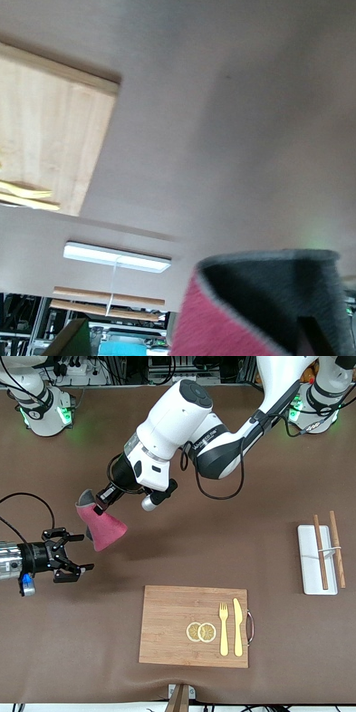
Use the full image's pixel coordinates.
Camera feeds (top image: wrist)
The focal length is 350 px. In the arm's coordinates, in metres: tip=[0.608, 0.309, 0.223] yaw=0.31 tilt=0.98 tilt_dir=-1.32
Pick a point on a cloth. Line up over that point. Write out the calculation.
Cloth: pixel (238, 346)
Spot straight below the gripper: (224, 12)
Offset right in the image ≈ 0.024 m
Offset up in the image ≈ -0.050 m
Image right, in the arm's axes = (cos(yaw), sin(yaw)) = (cos(0.31), sin(0.31)) = (0.952, 0.305)
Image up, in the arm's axes = (-sin(yaw), cos(yaw)) = (-0.305, 0.952)
Move = offset right · image right + offset up · image up = 0.024 · (0.952, 0.305) + (-0.050) · (-0.305, 0.952) = (0.038, -0.040) m
Goal = tip + move = (0.608, 0.309) + (0.038, -0.040) = (0.646, 0.269) m
Distance to move = √(0.038² + (-0.040)²) = 0.055 m
Lined up already (within 0.02 m)? 0.055 ≥ 0.02, so no
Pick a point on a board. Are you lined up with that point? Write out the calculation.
Board: pixel (8, 148)
Spot straight below the gripper: (224, 12)
Offset right in the image ≈ -0.256 m
Offset up in the image ≈ -0.172 m
Image right, in the arm's axes = (cos(yaw), sin(yaw)) = (cos(0.31), sin(0.31)) = (0.952, 0.305)
Image up, in the arm's axes = (-sin(yaw), cos(yaw)) = (-0.305, 0.952)
Move = offset right · image right + offset up · image up = -0.256 · (0.952, 0.305) + (-0.172) · (-0.305, 0.952) = (-0.191, -0.242) m
Goal = tip + move = (0.608, 0.309) + (-0.191, -0.242) = (0.417, 0.067) m
Distance to move = √((-0.191)² + (-0.242)²) = 0.308 m
Lined up (within 0.02 m)? 0.308 ≥ 0.02, so no
